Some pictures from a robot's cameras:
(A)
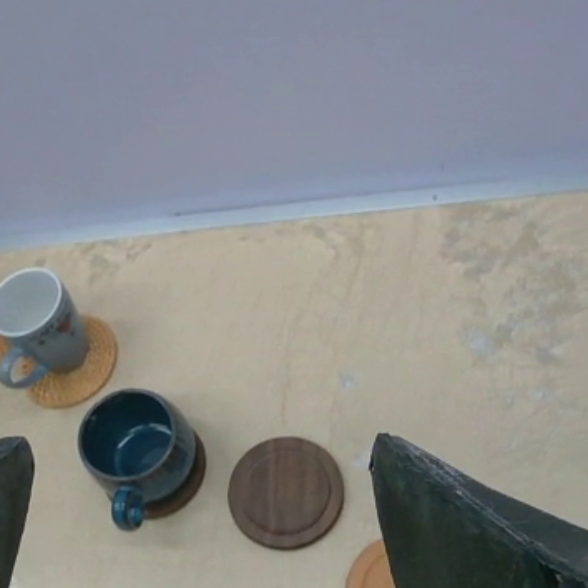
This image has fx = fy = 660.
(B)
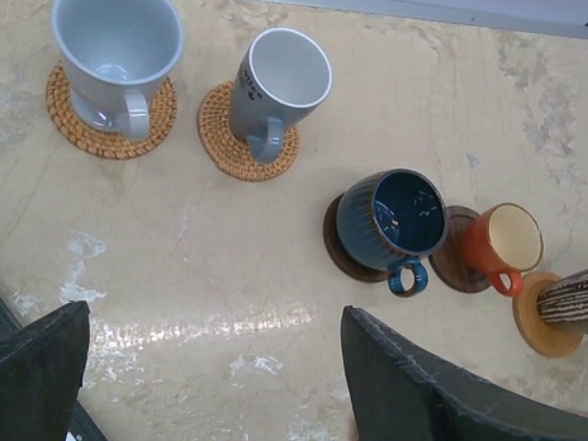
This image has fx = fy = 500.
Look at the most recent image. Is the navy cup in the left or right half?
Right.
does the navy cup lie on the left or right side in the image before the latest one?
Left.
